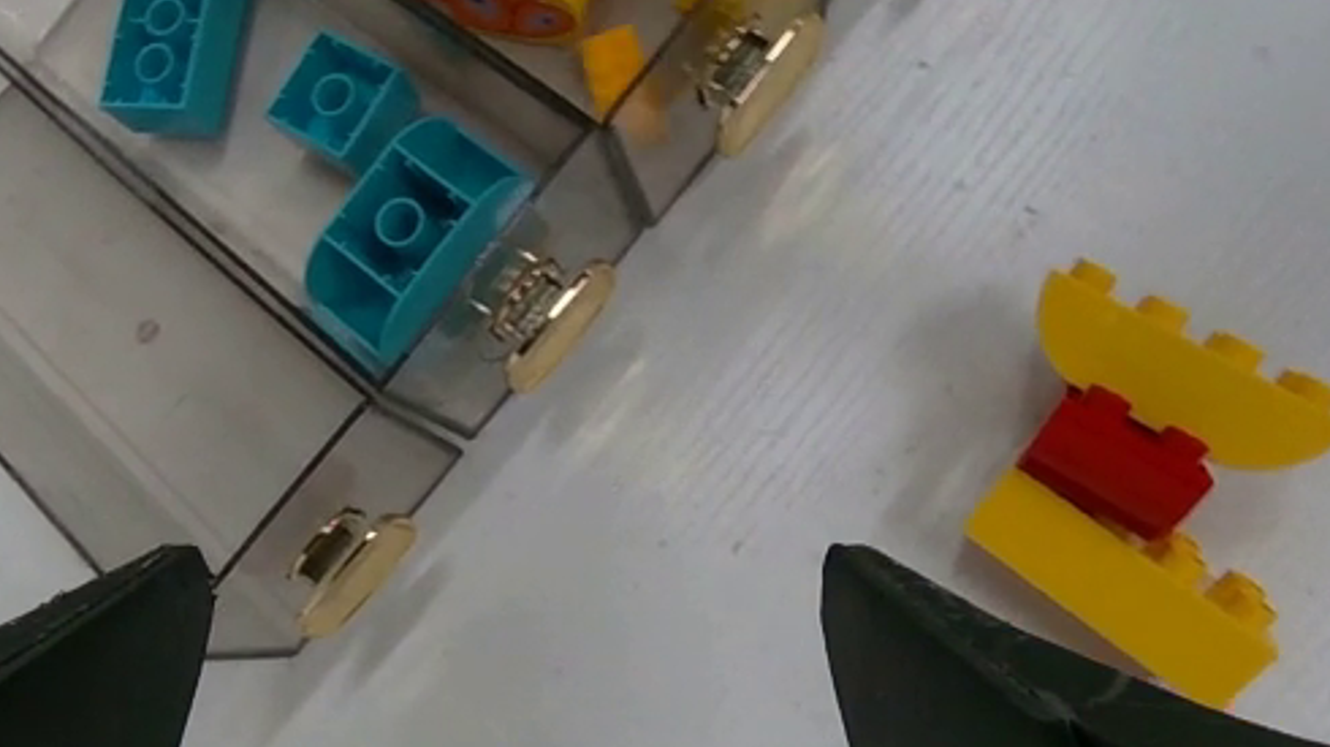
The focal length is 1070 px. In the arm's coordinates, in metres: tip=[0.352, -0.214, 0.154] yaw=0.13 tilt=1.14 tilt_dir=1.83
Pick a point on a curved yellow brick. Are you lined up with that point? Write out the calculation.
Curved yellow brick: at (1206, 389)
Spot straight below the gripper: (673, 632)
Gap right in the picture ≈ 0.117 m
Gap up in the picture ≈ 0.041 m
Picture right, in the arm's axes = (cos(yaw), sin(yaw)) = (cos(0.13), sin(0.13)) = (0.992, 0.130)
Picture up, in the arm's axes = (-sin(yaw), cos(yaw)) = (-0.130, 0.992)
Move = gap right × picture right + gap up × picture up = 0.117 × (0.992, 0.130) + 0.041 × (-0.130, 0.992) = (0.111, 0.056) m
Goal = tip + move = (0.352, -0.214) + (0.111, 0.056) = (0.463, -0.158) m
Distance to move = √(0.111² + 0.056²) = 0.124 m
Lined up (within 0.02 m)? 0.124 ≥ 0.02, so no
